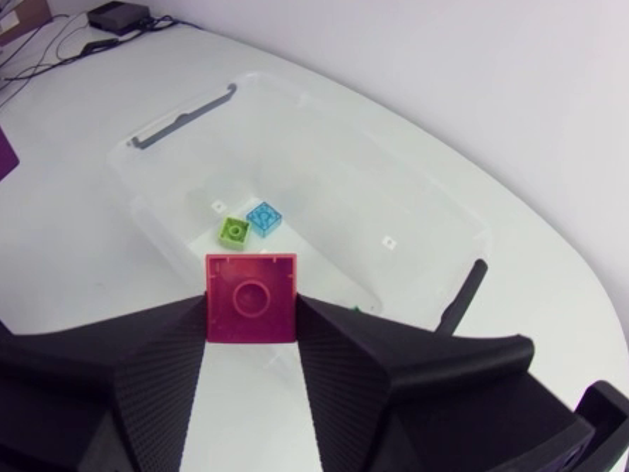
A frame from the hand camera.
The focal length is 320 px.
> Compare the depth of point x=180, y=256 and point x=501, y=120. Which is farther?
point x=501, y=120
> Compare the depth of point x=16, y=57 and point x=335, y=279. Which is farther?
point x=16, y=57
> Compare the depth of point x=519, y=231 and point x=85, y=54. Which is farther?
point x=85, y=54
> In this picture, how far from the camera is point x=496, y=188?
~0.523 m
> I need the actual distance from point x=335, y=279 to point x=180, y=256, not the on-screen one.
~0.233 m
